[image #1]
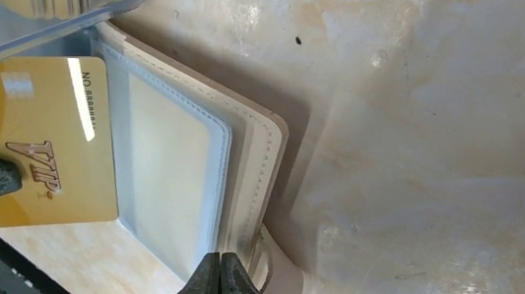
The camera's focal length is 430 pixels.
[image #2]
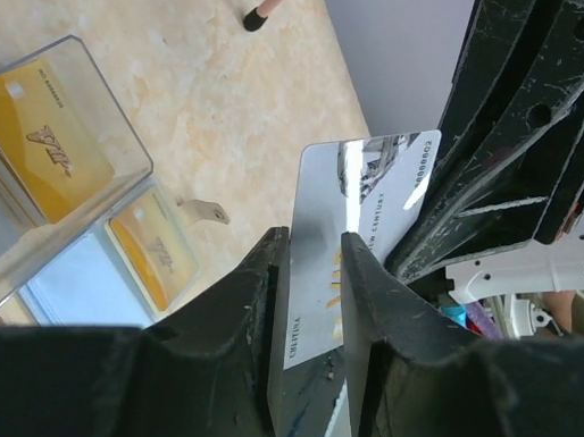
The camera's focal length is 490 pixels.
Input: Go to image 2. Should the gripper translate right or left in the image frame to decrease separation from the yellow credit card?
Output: left
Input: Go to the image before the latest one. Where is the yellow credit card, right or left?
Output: left
